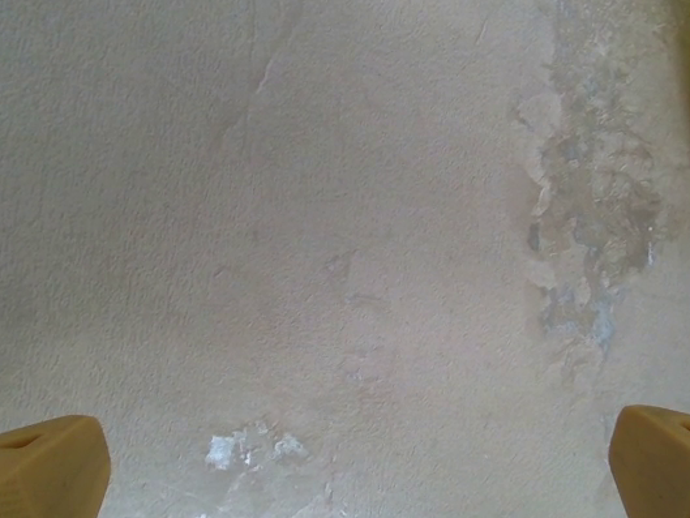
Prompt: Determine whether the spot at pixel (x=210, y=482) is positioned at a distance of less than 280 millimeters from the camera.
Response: yep

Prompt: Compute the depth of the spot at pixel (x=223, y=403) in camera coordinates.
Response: It's roughly 143 millimeters from the lens.

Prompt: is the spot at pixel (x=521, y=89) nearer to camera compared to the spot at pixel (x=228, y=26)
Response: nope

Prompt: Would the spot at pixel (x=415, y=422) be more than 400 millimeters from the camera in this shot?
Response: nope

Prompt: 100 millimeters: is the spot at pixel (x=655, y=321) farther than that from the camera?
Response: yep

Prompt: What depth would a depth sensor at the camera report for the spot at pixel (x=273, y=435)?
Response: Close to 150 millimeters.

